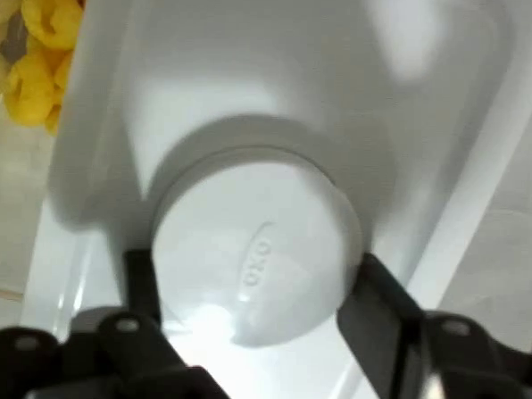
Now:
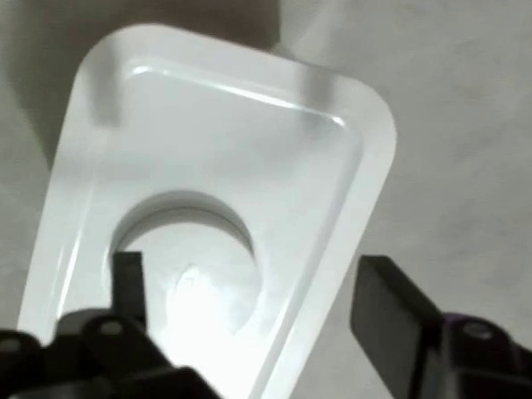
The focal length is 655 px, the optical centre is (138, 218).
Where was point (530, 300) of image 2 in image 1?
out of view
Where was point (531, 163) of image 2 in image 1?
out of view
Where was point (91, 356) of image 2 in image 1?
on the gripper
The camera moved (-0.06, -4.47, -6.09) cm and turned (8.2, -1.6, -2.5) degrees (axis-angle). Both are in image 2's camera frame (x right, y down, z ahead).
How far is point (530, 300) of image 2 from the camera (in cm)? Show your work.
In image 1: out of view, so can't triangulate
Estimated depth ~ 41.8 cm
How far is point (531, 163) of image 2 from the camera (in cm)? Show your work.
In image 1: out of view, so can't triangulate
Estimated depth ~ 38.3 cm
